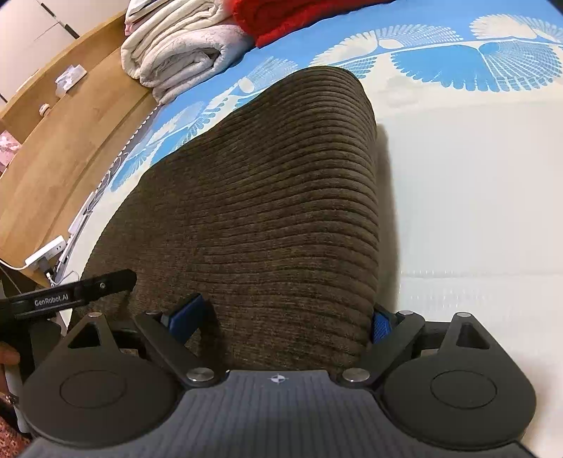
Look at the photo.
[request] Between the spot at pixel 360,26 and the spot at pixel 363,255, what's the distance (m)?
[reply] approx 0.613 meters
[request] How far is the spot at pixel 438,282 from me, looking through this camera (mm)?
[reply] Depth: 145 millimeters.
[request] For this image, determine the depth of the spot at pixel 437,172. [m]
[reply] Roughly 0.182 meters.
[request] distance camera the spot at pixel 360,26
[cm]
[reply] Approximately 43.7 centimeters.
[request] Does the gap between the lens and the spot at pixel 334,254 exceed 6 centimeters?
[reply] Yes
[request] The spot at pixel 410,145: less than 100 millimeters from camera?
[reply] No
